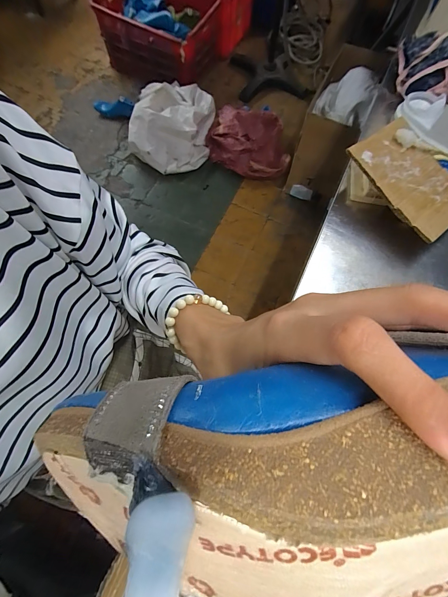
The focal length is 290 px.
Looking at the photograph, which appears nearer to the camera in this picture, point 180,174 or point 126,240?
point 126,240

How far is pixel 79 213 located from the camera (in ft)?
0.711

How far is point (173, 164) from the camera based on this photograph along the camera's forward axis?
1.503m

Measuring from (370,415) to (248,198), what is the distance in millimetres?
1523

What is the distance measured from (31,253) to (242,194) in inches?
55.89

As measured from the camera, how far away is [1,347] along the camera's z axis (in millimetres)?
199

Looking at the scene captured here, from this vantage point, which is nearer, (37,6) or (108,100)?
(108,100)

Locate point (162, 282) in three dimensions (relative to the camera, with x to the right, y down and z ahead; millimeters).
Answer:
(-58, -15, 266)

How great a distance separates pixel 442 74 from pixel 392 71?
0.131m

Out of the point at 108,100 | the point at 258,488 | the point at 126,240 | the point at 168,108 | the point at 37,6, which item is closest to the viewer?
the point at 258,488

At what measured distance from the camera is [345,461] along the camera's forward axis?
79 millimetres

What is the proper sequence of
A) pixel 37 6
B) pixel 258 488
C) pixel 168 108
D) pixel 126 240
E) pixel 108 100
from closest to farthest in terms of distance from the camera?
pixel 258 488
pixel 126 240
pixel 168 108
pixel 108 100
pixel 37 6

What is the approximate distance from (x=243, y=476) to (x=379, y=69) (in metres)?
1.488

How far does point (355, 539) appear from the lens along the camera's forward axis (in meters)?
0.075

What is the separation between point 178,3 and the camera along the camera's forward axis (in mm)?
1592

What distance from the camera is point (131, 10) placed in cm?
155.6

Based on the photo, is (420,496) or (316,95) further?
(316,95)

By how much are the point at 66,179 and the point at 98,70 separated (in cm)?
215.7

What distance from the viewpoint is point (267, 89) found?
182.8cm

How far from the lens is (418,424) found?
7.8 centimetres

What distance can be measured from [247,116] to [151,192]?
633 mm

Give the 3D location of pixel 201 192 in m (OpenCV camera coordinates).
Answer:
(-0.121, -0.558, 1.505)

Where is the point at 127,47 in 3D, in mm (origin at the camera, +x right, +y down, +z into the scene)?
(-511, -1328, 1510)
